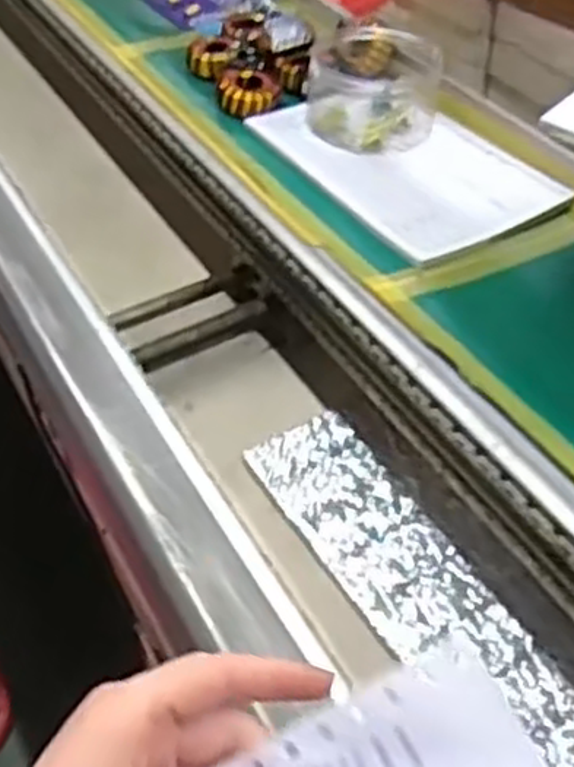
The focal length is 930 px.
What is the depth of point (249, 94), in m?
0.734
